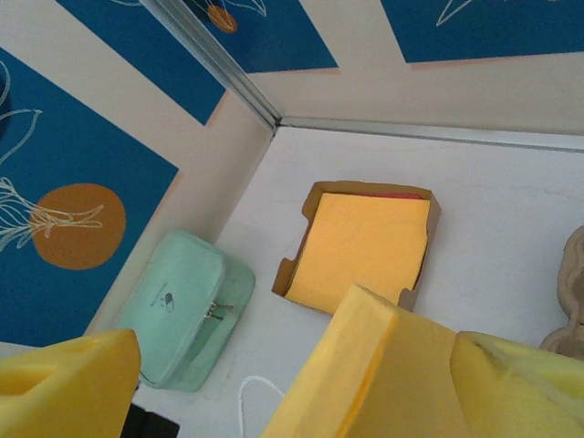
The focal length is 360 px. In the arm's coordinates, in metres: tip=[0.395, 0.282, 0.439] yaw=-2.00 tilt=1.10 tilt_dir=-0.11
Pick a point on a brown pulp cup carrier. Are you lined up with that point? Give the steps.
Brown pulp cup carrier: pixel (564, 341)
Going straight down, the gripper lands at: (487, 415)
Offset right in the picture ≈ 0.088 m
Offset up in the picture ≈ 0.057 m
Picture right, in the arm's axes = (cos(yaw), sin(yaw)) = (cos(-2.00), sin(-2.00)) = (-0.416, -0.909)
Picture up, in the arm's axes = (-sin(yaw), cos(yaw)) = (0.909, -0.416)
Move = offset right × picture right + offset up × picture up = 0.088 × (-0.416, -0.909) + 0.057 × (0.909, -0.416) = (0.015, -0.104) m
New position = tip + move = (0.395, 0.282) + (0.015, -0.104) = (0.410, 0.178) m
Distance to move = √(0.015² + (-0.104)²) = 0.105 m
Lined up (within 0.02 m)? 0.105 ≥ 0.02, so no
